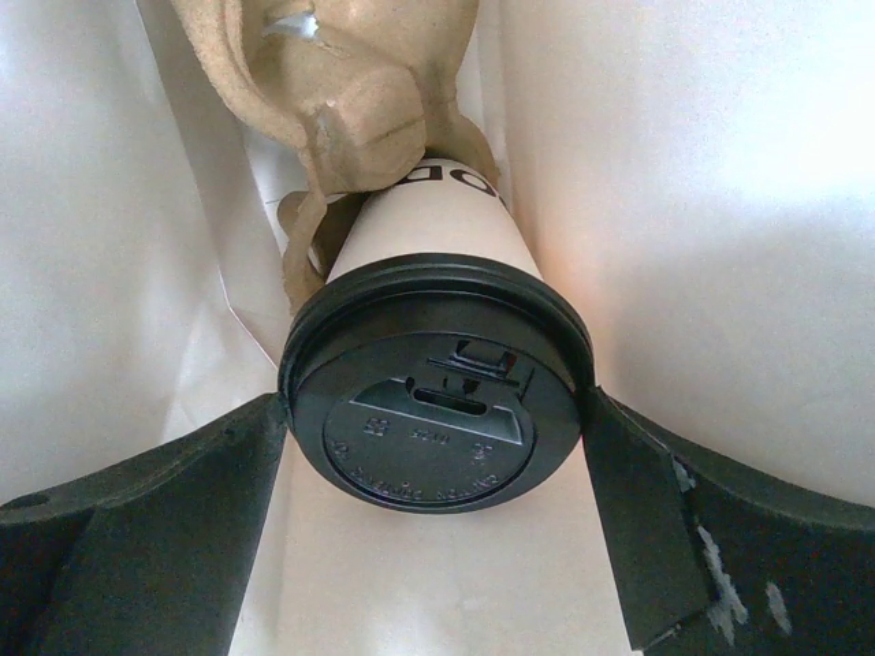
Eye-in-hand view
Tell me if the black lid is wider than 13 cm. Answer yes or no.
No.
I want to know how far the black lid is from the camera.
12.7 cm.
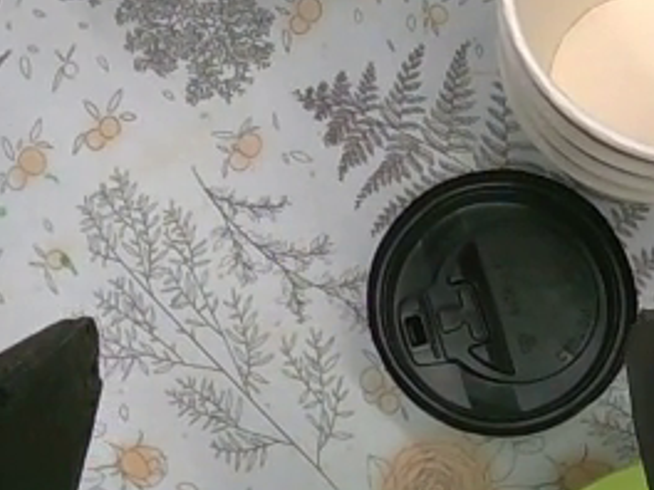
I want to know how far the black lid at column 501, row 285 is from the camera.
34.9 cm.
